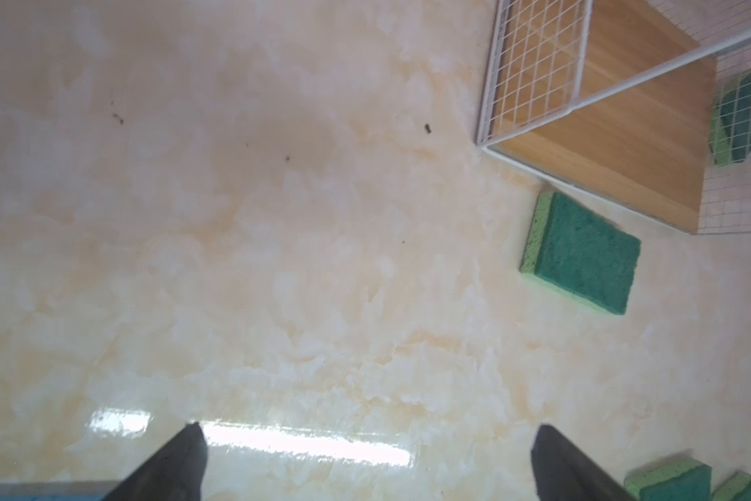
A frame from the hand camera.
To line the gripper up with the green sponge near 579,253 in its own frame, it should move 18.0 centimeters to the right and 4.6 centimeters down.
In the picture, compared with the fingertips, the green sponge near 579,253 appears higher.
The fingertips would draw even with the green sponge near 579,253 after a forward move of 19.4 centimeters.
